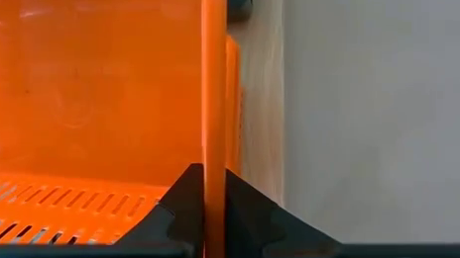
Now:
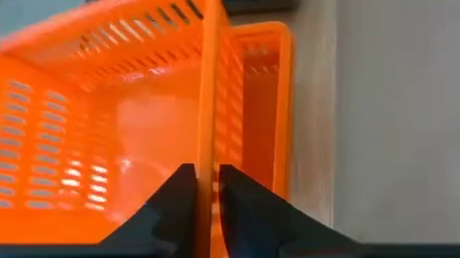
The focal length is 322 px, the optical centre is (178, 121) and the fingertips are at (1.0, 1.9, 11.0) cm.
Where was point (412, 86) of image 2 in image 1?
[353, 89]
